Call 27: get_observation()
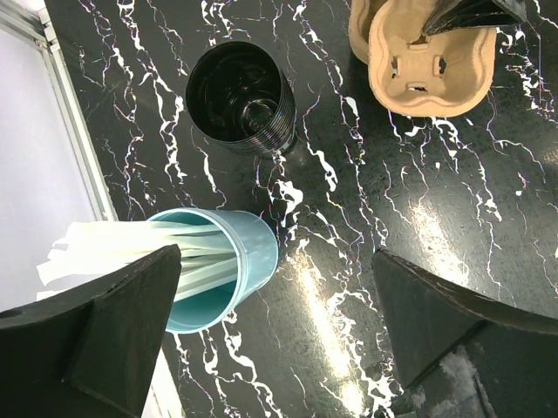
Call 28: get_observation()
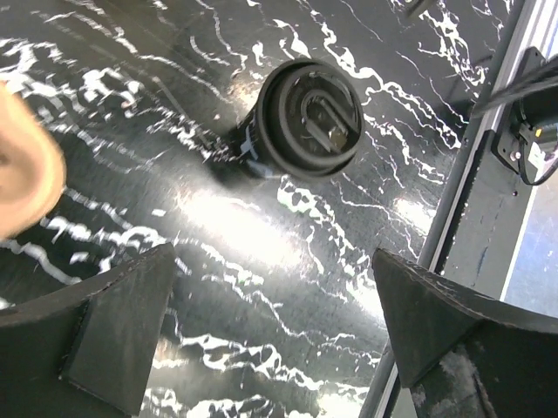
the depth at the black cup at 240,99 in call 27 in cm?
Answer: Roughly 36.9 centimeters
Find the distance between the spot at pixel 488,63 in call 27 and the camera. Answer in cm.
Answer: Roughly 28.1 centimeters
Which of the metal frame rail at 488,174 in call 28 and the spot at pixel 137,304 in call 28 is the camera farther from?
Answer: The metal frame rail at 488,174 in call 28
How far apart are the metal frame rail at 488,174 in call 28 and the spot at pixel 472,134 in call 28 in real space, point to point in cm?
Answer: Roughly 6.1 centimeters
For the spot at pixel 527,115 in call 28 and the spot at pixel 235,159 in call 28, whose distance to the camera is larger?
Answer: The spot at pixel 527,115 in call 28
